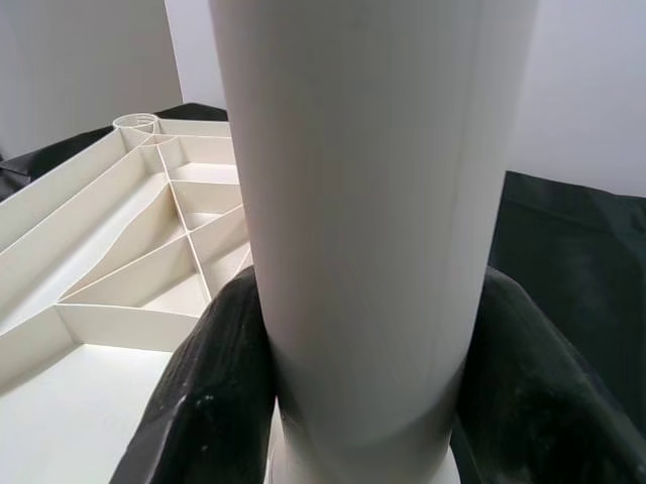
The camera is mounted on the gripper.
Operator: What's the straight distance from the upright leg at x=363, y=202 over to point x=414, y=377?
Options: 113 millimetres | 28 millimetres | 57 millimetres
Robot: 28 millimetres
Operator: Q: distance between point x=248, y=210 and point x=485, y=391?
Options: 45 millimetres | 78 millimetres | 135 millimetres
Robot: 45 millimetres
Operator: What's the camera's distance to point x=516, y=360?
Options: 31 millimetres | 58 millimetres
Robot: 58 millimetres
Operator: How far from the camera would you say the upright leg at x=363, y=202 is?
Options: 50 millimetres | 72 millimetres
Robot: 50 millimetres
